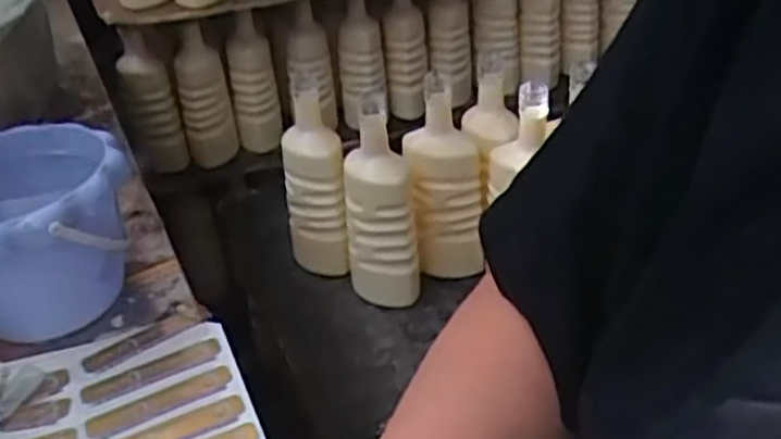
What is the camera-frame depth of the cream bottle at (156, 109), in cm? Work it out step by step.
Edge pixels: (127, 28), (170, 172)
True span across the line of sight ≈ 24.1 cm
Span in pixels = √((170 - 127)² + (172 - 28)²) = 150 px
Focal length ≈ 830 px
Distance = focal length · true span / span in pixels = 830 · 24.1 / 150 = 133.4 cm
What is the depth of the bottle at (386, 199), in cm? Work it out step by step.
Edge pixels: (373, 89), (391, 308)
True span across the line of sight ≈ 25.6 cm
Span in pixels = √((391 - 373)² + (308 - 89)²) = 220 px
Distance = focal length · true span / span in pixels = 830 · 25.6 / 220 = 96.6 cm
